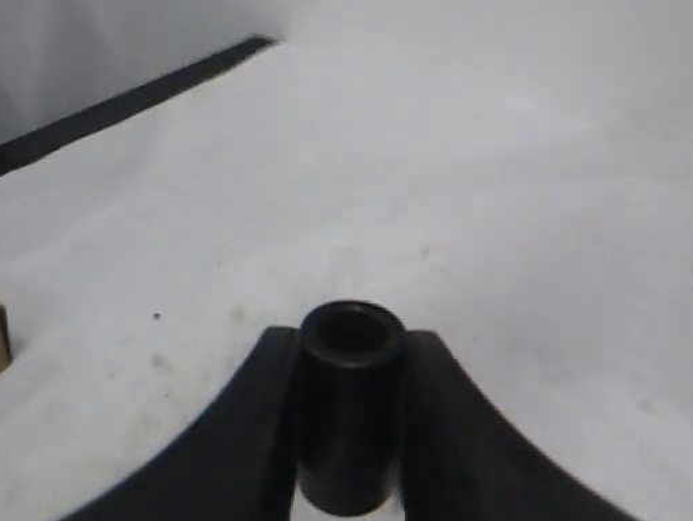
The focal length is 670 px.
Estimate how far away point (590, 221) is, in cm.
52.6
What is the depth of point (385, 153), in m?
0.596
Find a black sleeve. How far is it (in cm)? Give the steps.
Position in the image: (351, 411)
Edge pixels: (336, 516), (357, 300)
Apparent size = √((357 − 336)² + (516 − 300)²) = 217 px
Physical size ≈ 3.6 cm
Distance = focal length × physical size / apparent size = 670 × 3.6 / 217 = 11.1 cm
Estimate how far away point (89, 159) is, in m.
0.554
